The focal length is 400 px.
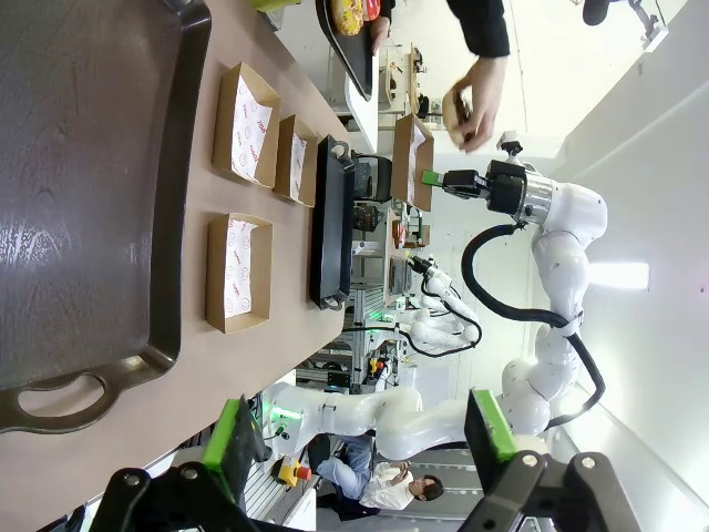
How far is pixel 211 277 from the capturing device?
1.510 feet

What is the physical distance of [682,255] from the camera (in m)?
1.85

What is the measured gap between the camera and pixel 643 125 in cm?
232.5

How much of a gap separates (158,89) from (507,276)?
15.711 feet

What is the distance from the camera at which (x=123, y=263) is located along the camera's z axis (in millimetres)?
314

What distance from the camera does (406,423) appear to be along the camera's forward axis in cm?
92.0

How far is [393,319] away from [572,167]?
2.64 metres

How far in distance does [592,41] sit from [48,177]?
5.03 m

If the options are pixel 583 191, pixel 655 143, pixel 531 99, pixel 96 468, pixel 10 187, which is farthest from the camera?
pixel 531 99

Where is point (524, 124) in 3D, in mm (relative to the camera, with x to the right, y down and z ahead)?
(1982, -1700, 4157)

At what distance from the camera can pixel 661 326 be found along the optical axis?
2.00 m

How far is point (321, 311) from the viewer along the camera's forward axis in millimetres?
954

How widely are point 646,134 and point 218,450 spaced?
10.780 ft

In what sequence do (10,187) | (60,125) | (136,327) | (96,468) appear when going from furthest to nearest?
(136,327)
(96,468)
(60,125)
(10,187)

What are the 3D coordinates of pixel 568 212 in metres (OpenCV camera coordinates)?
(0.373, -0.102, 0.622)

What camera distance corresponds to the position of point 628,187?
257.1 cm

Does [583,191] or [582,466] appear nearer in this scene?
[582,466]

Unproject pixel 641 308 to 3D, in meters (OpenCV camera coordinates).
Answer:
(2.010, 0.261, 2.284)

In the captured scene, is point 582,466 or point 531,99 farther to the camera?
point 531,99

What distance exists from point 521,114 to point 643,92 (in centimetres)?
192.9

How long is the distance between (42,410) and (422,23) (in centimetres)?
533.3

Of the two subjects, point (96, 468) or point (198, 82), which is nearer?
point (96, 468)

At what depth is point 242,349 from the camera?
559 mm
